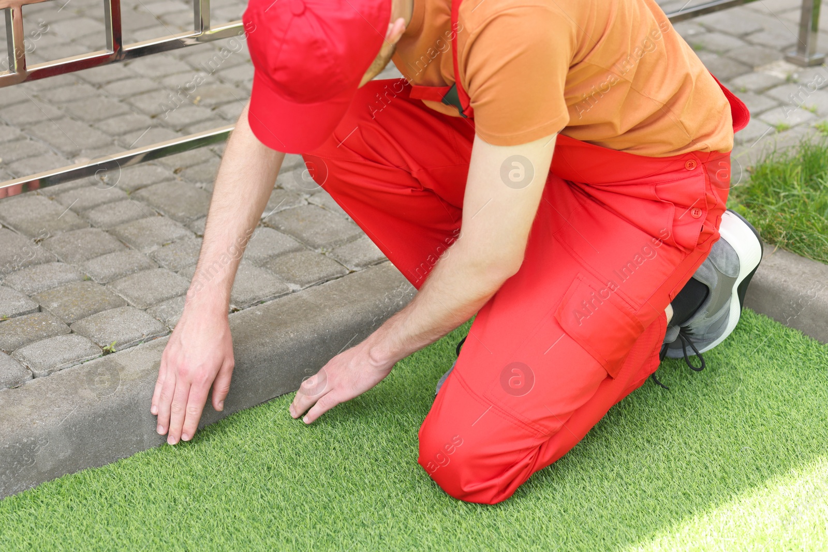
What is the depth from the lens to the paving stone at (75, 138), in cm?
365.4
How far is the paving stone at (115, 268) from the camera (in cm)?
277.1
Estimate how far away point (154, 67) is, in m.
4.375
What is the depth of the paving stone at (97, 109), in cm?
390.6
